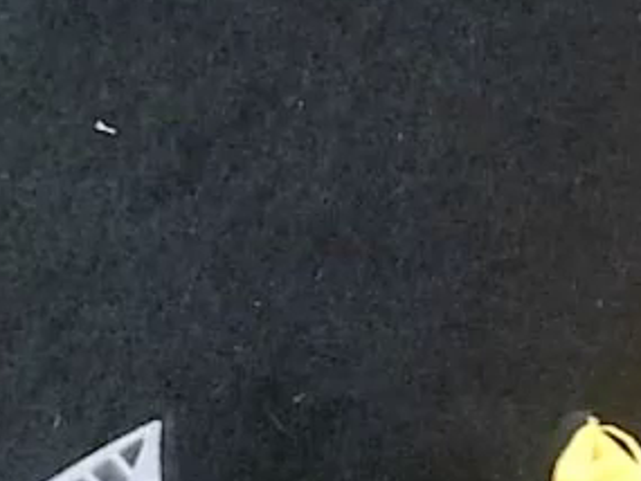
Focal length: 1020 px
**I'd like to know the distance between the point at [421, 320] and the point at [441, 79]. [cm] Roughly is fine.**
4

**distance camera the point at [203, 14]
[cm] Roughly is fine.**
15

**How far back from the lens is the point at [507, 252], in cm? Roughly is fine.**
16

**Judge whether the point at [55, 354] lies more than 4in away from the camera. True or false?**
True

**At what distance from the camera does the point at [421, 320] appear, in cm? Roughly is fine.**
15

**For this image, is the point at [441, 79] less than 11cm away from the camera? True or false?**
False

